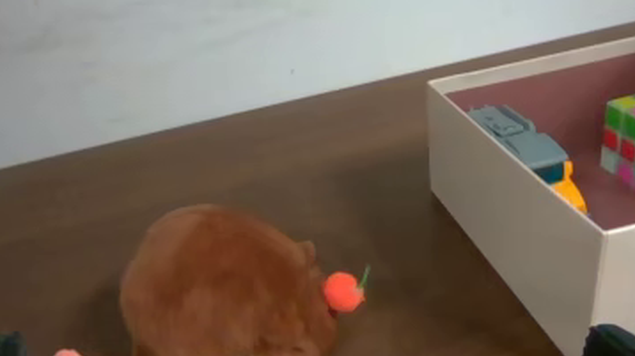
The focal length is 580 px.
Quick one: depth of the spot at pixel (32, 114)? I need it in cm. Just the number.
56.7
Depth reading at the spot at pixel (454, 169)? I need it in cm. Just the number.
39.4
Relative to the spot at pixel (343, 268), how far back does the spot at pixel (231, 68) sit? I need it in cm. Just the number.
21.4
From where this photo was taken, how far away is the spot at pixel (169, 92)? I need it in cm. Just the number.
59.6
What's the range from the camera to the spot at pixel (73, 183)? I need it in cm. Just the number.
53.7
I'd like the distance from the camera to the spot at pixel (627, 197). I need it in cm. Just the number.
41.3
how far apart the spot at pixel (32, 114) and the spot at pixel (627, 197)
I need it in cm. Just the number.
53.4
